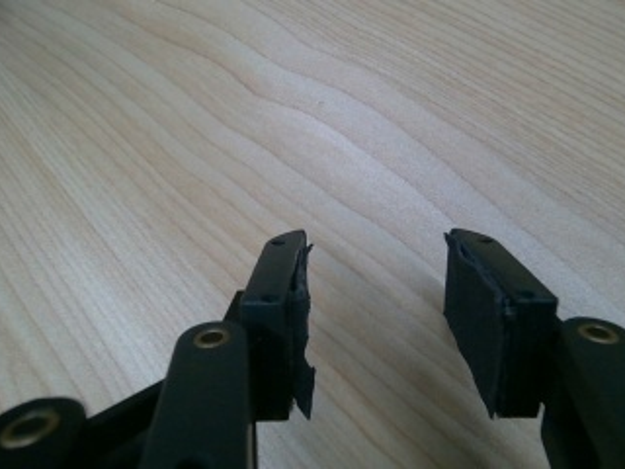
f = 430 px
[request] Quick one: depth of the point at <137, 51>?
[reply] 16.8 cm
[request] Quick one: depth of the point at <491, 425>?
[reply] 10.0 cm
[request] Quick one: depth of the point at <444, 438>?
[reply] 10.1 cm
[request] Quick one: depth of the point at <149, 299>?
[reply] 12.8 cm
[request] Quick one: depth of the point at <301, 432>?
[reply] 10.7 cm
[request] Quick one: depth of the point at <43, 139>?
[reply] 15.8 cm
